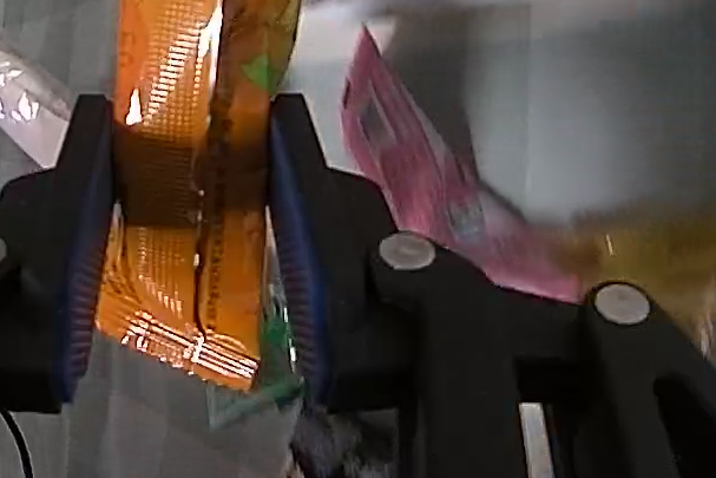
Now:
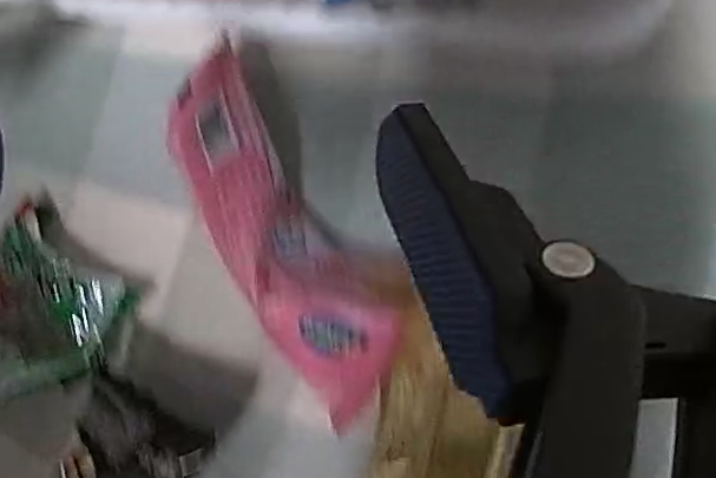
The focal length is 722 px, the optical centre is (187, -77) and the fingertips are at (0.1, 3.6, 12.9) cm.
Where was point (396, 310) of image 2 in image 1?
[575, 276]
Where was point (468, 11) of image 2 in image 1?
out of view
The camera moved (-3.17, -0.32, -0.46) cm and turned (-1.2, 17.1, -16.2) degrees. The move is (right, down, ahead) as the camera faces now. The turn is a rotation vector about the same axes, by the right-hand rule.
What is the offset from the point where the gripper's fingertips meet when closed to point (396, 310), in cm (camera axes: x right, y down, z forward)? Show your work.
Same point in image 1: (575, 276)
Lens distortion: too large to triangulate
Estimated depth ≈ 15.5 cm
Right of the camera ≈ 5.2 cm
Down from the camera ≈ 9.6 cm
From the fingertips = (right, down, depth) - fingertips = (5.2, 9.6, 15.5) - (0.1, 3.6, 12.9) = (5.1, 6.0, 2.6) cm
Would the fingertips close on that exact spot? no
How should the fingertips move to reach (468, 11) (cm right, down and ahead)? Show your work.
Same point in image 1: out of view, so can't triangulate
Estimated depth ≈ 18.0 cm
Right of the camera ≈ 7.5 cm
Down from the camera ≈ 2.3 cm
From the fingertips = (right, down, depth) - fingertips = (7.5, 2.3, 18.0) - (0.1, 3.6, 12.9) = (7.4, -1.3, 5.1) cm
Would the fingertips close on that exact spot? no
